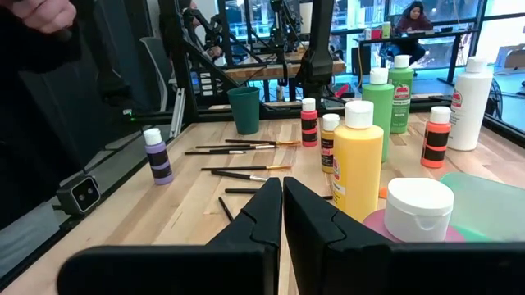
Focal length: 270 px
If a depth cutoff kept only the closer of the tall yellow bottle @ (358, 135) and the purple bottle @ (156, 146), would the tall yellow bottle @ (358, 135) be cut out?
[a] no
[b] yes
[a]
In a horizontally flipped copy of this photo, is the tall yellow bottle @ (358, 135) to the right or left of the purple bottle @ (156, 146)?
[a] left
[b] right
[a]
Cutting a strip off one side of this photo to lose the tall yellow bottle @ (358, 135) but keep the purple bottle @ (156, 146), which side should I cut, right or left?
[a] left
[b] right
[b]
